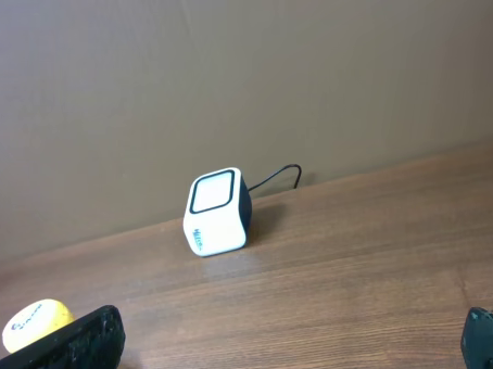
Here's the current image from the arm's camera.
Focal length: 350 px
**In the camera view, which horizontal direction from the round yellow container located at [43, 316] is the gripper in?**
right

**Looking at the picture, are the fingertips to the right or to the left of the white barcode scanner?**
right

**Seen from the camera, does the round yellow container located at [43, 316] appear closer or farther than the white barcode scanner?**
closer

**Image-space vertical direction of the round yellow container located at [43, 316] relative to the white barcode scanner: up or down?**
down

